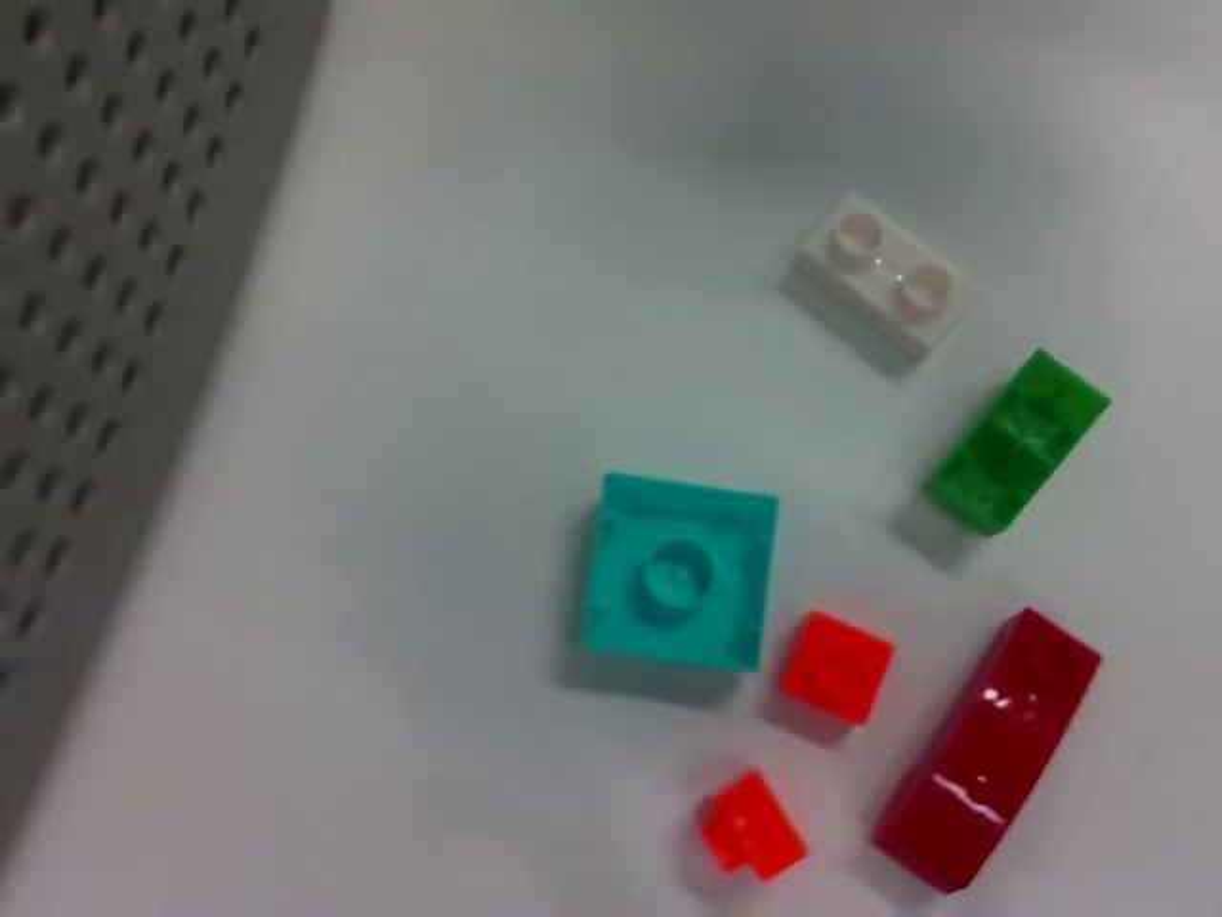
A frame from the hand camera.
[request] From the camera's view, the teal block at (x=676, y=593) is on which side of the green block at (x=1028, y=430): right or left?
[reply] Left.
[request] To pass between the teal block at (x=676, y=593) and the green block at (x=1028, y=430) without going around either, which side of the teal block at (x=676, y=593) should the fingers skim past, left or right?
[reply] Right.
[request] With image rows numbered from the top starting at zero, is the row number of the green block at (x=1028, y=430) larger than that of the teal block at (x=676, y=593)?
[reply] No.
